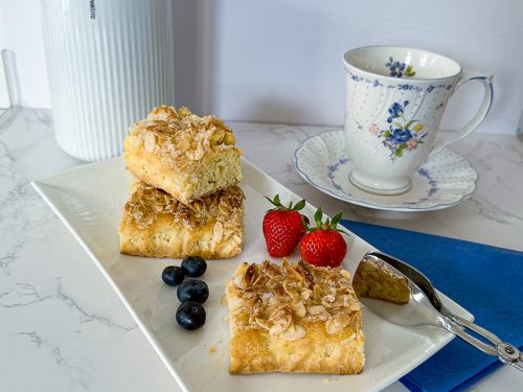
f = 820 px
Give your best guess for how wide the white ceramic mug at x=400, y=112 is. (in centimeters) Number only.
10.9
How wide is the strawberry at x=283, y=227, for grasping purposes in centimeters? Number only.
2.7
i need the depth for the strawberry at x=283, y=227
(in centimeters) Number only.
51.7
Depth reading at the white ceramic mug at x=400, y=112 in centimeters? Number only.
56.9
What's the physical length of the floral saucer in centimeters? Number only.
13.7
Checking: how far is the blueberry at x=192, y=291 from my camera right now in centimeters? Number only.
47.3
